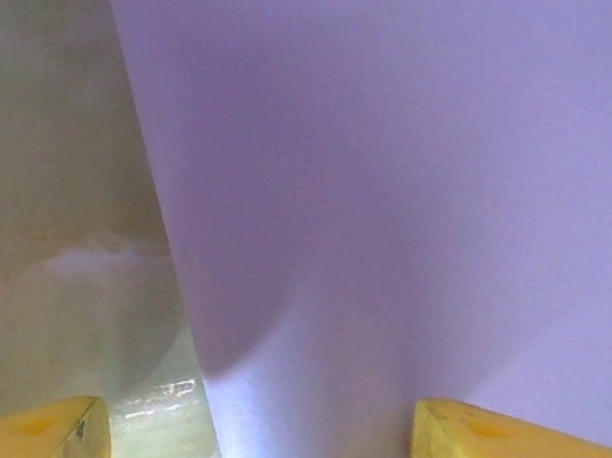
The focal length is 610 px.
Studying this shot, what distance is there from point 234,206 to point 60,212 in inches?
0.99

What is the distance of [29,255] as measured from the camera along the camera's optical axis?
0.277ft

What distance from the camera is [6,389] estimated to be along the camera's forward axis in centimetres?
8.9

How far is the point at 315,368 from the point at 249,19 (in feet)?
0.18

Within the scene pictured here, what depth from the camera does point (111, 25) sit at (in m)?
0.08

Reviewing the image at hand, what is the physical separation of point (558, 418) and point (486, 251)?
46 mm

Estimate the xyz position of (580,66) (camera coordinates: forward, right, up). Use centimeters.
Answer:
(10.4, 4.6, 2.7)

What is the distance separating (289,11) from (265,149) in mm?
20

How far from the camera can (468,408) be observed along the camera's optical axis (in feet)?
0.29

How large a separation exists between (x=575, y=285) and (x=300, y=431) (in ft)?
0.19

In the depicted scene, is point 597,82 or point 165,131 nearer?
point 165,131

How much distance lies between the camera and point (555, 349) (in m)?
0.12

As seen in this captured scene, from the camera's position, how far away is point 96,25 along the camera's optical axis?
0.257 ft

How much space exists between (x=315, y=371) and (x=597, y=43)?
0.07 meters

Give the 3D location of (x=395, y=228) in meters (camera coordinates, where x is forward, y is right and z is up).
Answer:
(0.099, 0.014, 0.000)

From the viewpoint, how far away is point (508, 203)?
0.348 feet

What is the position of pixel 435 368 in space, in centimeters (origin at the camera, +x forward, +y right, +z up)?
(11.1, 2.3, -2.5)

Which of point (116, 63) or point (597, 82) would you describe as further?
point (597, 82)

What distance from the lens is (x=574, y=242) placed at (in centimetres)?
11.6

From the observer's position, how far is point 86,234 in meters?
0.09
